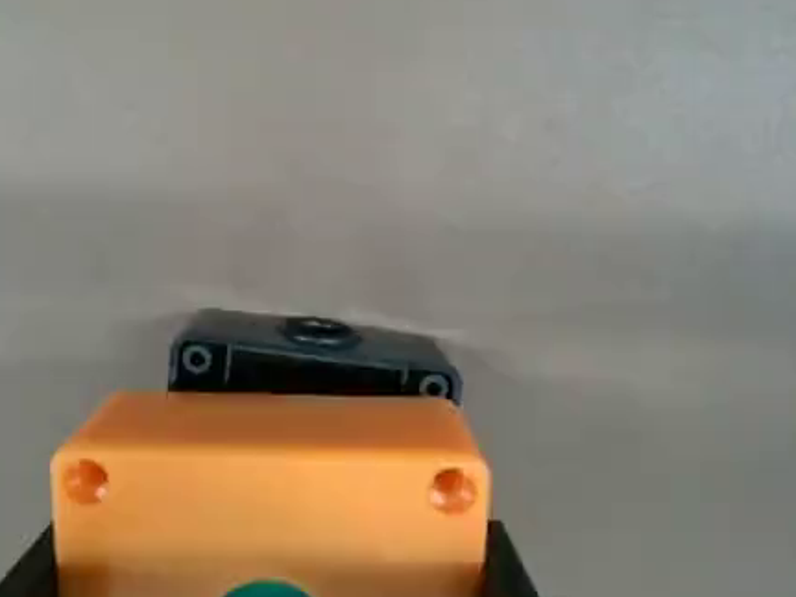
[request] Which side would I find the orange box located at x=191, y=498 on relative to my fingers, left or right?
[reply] left
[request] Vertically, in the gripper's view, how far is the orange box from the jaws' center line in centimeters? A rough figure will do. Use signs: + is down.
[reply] -2
